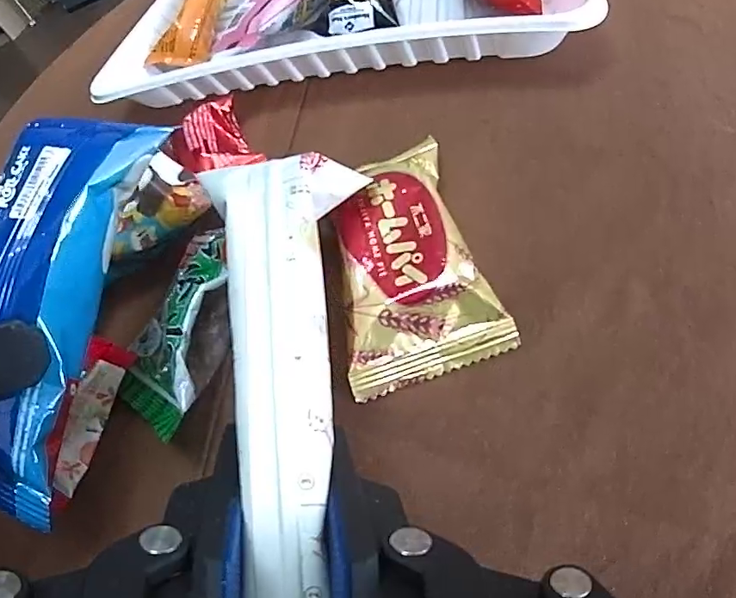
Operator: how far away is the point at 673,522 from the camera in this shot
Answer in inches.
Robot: Somewhere near 4.4 inches.
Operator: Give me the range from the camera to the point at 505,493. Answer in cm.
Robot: 13.1 centimeters, roughly.
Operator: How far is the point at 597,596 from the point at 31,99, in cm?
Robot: approx 50.3 centimeters
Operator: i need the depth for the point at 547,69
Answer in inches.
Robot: The camera is 8.2 inches from the point at 547,69.
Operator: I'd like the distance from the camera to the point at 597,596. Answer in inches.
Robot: 2.6 inches.
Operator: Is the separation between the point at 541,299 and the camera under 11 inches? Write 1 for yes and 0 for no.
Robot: 1
